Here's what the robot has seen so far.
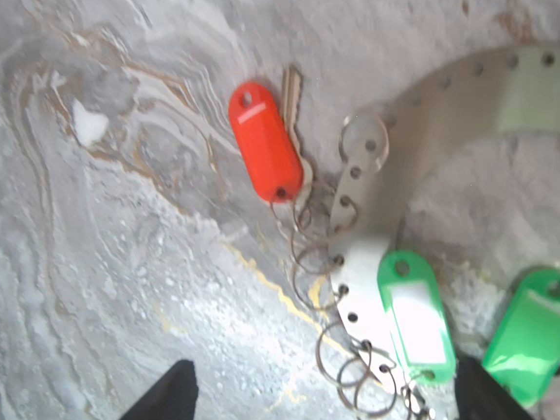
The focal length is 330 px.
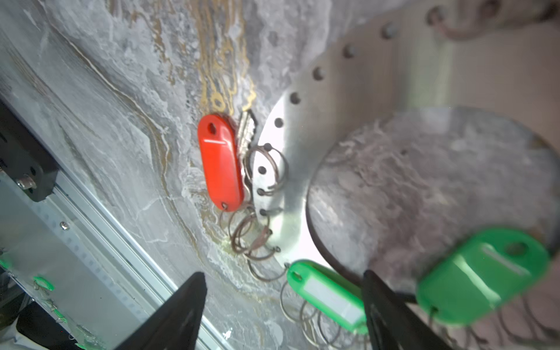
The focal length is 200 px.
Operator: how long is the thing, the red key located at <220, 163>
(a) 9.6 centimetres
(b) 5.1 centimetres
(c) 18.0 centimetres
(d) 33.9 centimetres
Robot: b
